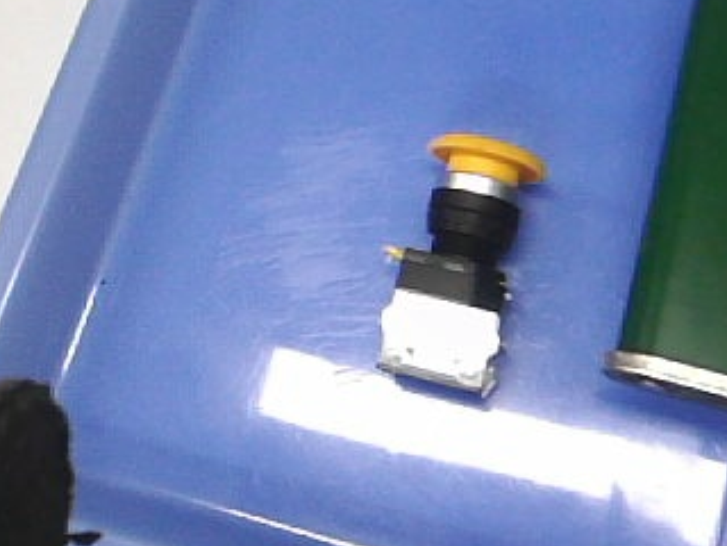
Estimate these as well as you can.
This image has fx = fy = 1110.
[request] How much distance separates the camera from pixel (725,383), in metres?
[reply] 0.277 m.
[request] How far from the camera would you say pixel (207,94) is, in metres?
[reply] 0.399 m.
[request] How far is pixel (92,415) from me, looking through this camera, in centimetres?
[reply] 37.5 cm.
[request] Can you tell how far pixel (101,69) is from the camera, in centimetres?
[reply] 37.5 cm.
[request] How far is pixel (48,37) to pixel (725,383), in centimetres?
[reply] 26.7 cm.
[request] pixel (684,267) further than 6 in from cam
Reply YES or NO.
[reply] YES.
